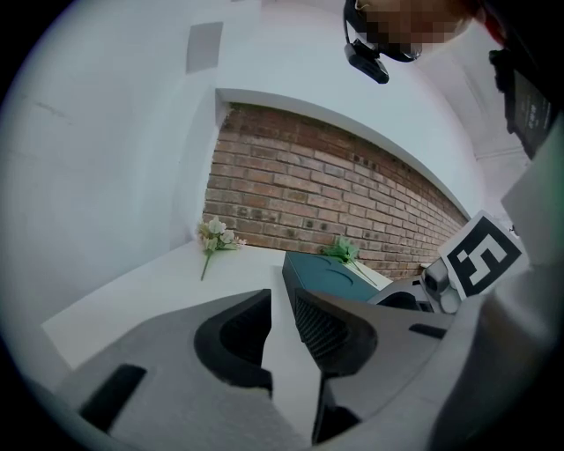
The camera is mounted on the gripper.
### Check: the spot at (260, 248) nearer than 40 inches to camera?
Yes

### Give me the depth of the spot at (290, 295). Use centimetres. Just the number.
26.0

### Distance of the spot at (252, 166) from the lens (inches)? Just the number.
22.5

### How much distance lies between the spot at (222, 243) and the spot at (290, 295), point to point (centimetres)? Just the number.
30.6

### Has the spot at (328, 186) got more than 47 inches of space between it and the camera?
No

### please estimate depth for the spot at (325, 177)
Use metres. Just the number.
0.624

